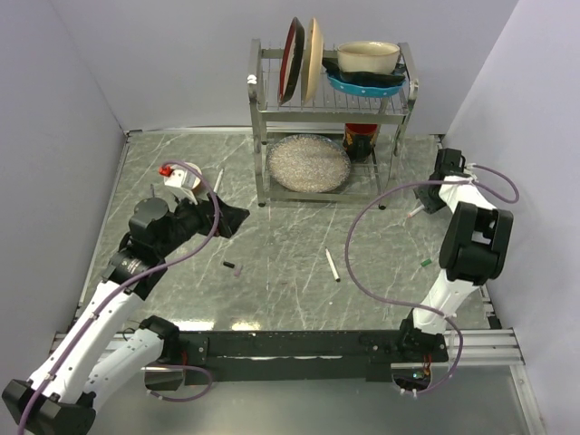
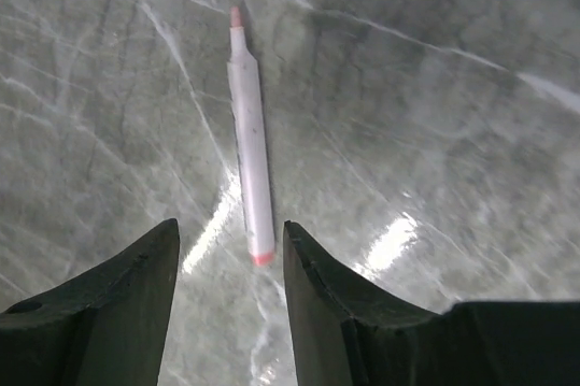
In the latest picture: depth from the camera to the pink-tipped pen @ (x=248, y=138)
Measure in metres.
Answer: 0.182 metres.
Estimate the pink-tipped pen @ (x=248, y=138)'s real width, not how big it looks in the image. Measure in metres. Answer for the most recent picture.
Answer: 0.013 metres.
